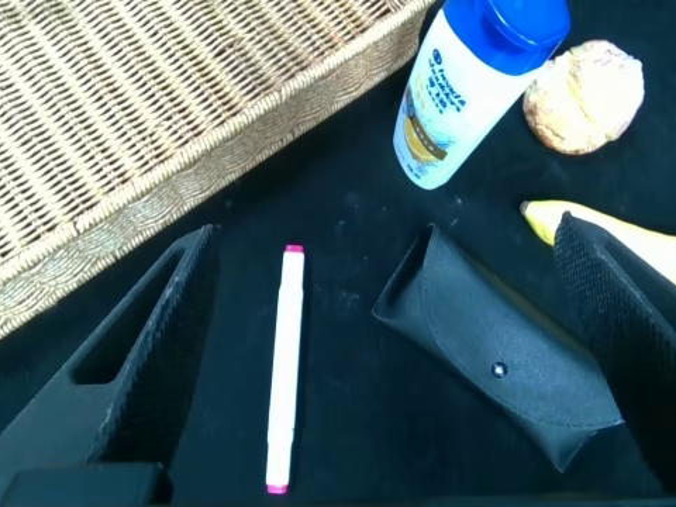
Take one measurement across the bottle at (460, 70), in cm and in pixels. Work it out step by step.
True size ≈ 5.3 cm
Endpoints: (424, 42), (509, 107)
Size in pixels = √((509 − 424)² + (107 − 42)²) = 107 px
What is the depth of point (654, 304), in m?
0.09
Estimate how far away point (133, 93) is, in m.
0.32
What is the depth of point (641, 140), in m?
0.35
